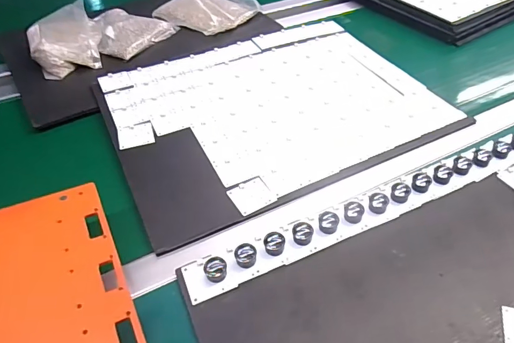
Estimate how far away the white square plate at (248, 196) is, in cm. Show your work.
Edge pixels: (234, 204), (268, 187)
Real span: about 4.7 cm
Apparent span = sqrt((268 - 234)^2 + (204 - 187)^2) = 38 px
Focal length: about 400 px
Depth = focal length * real span / apparent span = 400 * 4.7 / 38 = 49.5 cm
